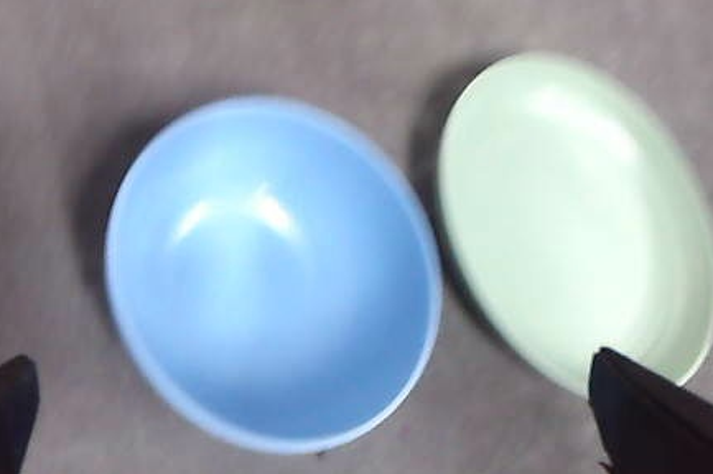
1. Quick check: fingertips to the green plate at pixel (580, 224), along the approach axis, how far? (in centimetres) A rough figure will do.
Along the tool axis, the green plate at pixel (580, 224) sits beyond the tool tip by 30 cm.
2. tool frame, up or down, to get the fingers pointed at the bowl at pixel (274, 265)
For pointing at the bowl at pixel (274, 265), the required vertical shift in the gripper frame is down.
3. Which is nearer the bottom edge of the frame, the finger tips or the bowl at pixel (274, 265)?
The finger tips are closer to the bottom edge than the bowl at pixel (274, 265).
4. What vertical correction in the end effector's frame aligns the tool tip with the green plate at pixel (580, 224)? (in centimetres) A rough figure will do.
The gripper's vertical error to the green plate at pixel (580, 224), expressed in its own frame, is 10 cm down.
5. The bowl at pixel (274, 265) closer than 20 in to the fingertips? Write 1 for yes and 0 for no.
1
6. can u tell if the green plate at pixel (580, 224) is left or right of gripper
Relative to my fingers, the green plate at pixel (580, 224) is on my right.
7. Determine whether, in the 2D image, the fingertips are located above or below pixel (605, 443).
In the 2D image, the fingertips are above pixel (605, 443).
